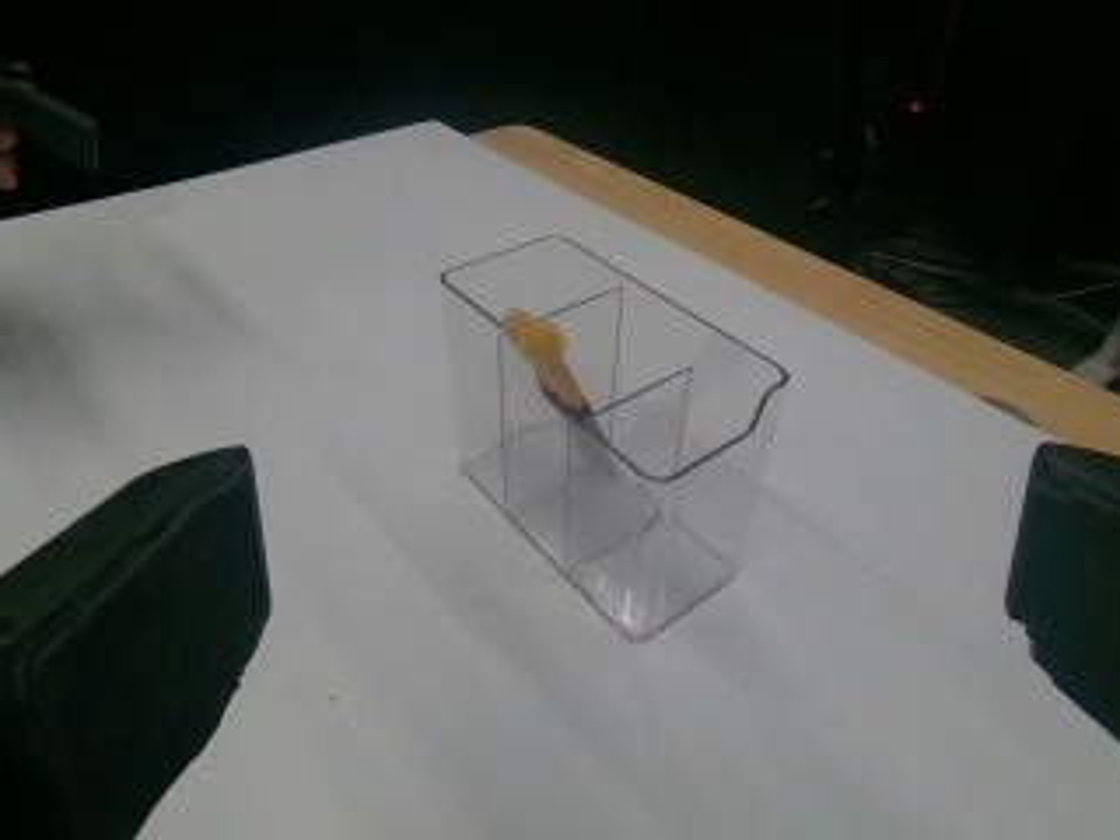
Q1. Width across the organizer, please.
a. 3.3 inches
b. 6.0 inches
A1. b

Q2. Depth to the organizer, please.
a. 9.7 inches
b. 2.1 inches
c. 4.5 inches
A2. a

